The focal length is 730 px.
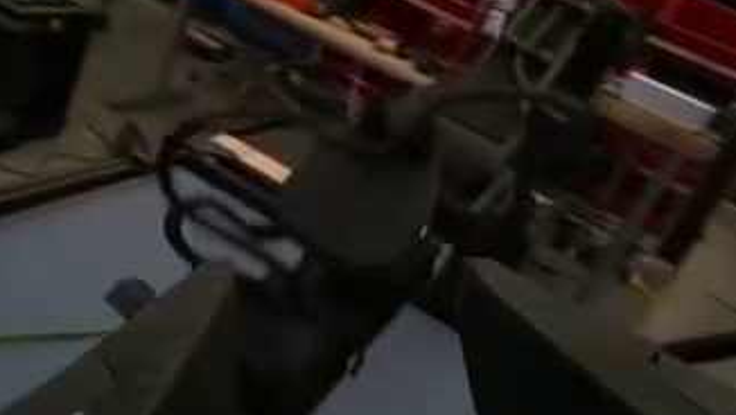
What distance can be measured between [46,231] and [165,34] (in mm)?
4530

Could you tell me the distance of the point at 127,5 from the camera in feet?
16.138

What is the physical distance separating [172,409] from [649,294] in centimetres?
411.8

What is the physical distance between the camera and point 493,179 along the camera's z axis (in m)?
0.399

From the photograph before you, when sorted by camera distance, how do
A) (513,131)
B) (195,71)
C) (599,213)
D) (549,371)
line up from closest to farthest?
(549,371) < (513,131) < (599,213) < (195,71)

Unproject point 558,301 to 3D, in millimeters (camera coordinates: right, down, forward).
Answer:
(23, 11, 93)

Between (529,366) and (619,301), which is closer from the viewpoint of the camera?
(529,366)

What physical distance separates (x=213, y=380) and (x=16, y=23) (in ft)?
8.450

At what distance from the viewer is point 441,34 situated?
3.875m

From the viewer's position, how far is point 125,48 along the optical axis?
425.2 cm

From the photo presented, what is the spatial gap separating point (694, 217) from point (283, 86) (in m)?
2.496

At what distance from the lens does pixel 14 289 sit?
54.5cm

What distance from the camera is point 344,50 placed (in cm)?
299.4

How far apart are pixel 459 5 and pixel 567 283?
1.581m

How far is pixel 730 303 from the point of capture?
4291mm

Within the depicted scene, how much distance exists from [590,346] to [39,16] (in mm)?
2637

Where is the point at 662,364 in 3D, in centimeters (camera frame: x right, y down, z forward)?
(2.9, 1.5, 7.7)

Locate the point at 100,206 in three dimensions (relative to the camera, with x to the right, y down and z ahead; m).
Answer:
(-0.272, -0.001, 0.717)

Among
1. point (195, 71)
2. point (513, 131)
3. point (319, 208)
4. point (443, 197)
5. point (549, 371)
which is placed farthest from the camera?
point (195, 71)

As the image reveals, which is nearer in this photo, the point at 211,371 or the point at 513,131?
the point at 211,371

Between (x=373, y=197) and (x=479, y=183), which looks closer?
(x=373, y=197)

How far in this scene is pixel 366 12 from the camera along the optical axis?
13.131ft

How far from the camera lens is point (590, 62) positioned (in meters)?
0.517
